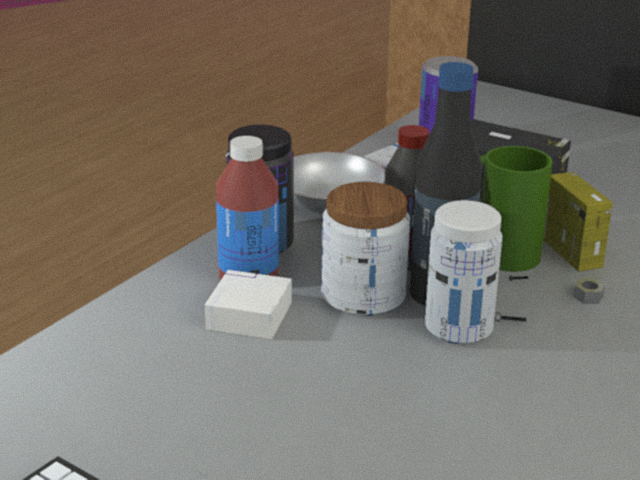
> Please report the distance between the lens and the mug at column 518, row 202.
1.112 metres
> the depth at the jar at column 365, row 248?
1.029 metres
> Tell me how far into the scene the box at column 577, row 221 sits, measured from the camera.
1.136 metres
